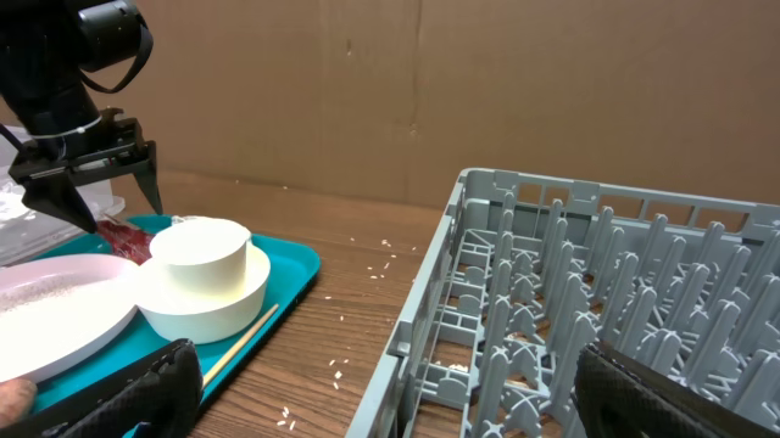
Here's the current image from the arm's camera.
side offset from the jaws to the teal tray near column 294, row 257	left 4 in
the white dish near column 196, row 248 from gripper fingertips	11 in
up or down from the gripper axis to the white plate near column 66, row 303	down
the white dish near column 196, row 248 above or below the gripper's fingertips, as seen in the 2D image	above
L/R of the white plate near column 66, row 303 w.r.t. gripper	left
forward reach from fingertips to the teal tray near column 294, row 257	13 in
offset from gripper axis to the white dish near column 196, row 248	left 6 in / down 3 in
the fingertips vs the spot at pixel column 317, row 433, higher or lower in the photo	higher
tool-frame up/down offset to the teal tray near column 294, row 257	down 7 in
